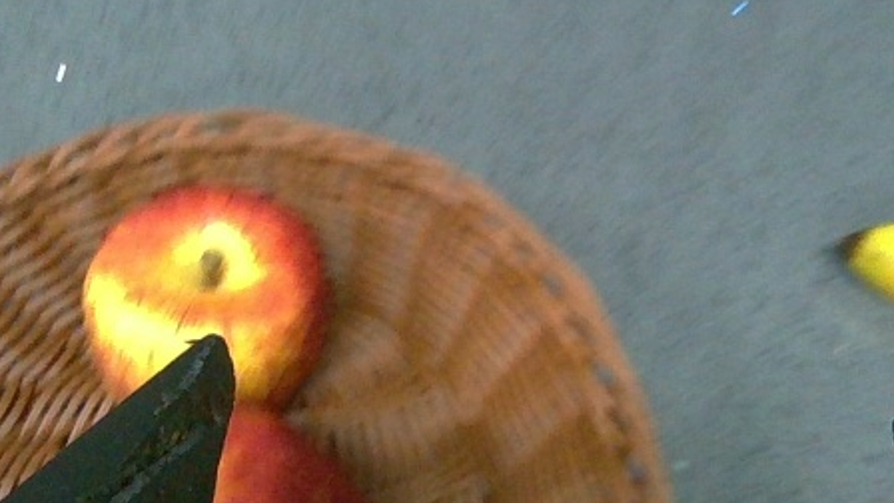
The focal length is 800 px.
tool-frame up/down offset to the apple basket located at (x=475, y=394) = Down 12.0cm
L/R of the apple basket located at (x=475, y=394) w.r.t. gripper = Left
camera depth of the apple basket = 25.9cm
